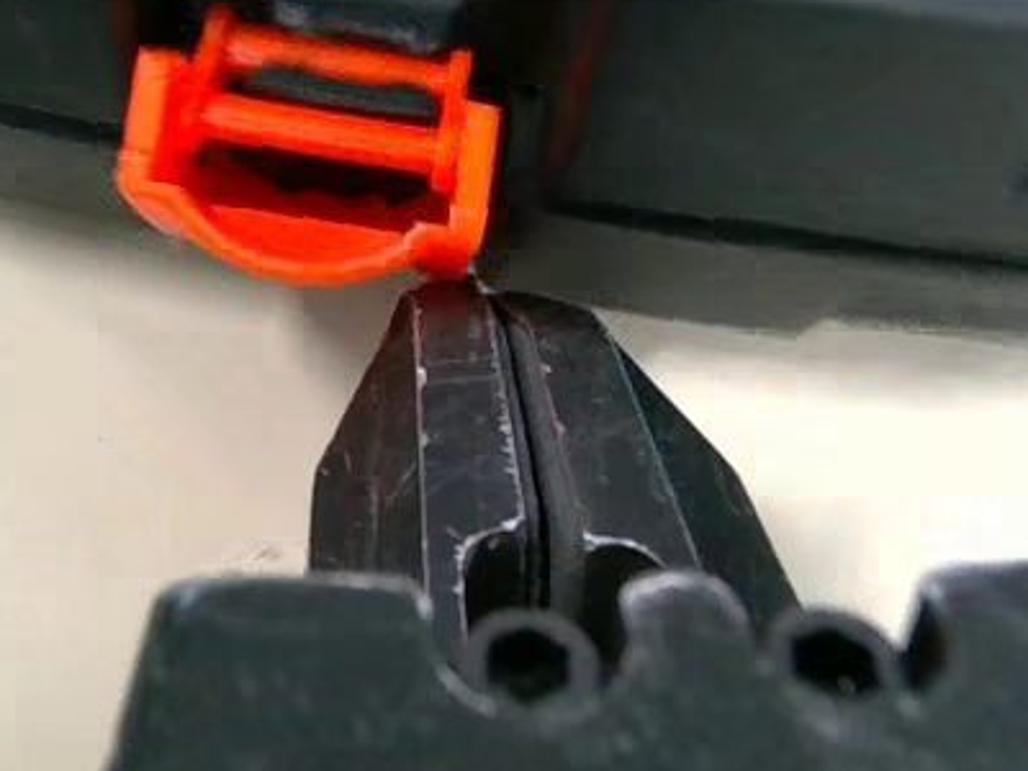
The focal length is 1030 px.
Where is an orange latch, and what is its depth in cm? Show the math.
Location: (235, 155)
Edges: (127, 123), (492, 185)
Apparent span = sqrt((492 - 127)^2 + (185 - 123)^2) = 370 px
True span: about 2.5 cm
Distance = focal length * true span / apparent span = 1030 * 2.5 / 370 = 7.0 cm
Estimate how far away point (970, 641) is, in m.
0.050
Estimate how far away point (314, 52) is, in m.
0.072
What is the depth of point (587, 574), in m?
0.062
